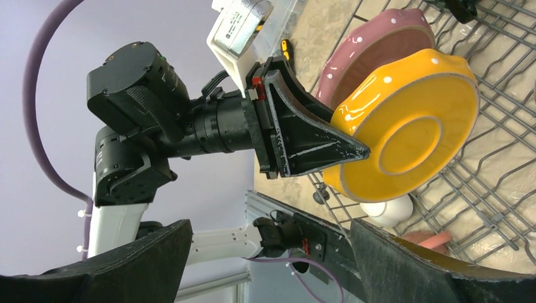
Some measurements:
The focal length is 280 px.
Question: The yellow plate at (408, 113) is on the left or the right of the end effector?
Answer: Right.

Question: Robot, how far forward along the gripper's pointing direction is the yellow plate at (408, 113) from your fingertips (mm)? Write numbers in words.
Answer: One hundred thirty-seven millimetres.

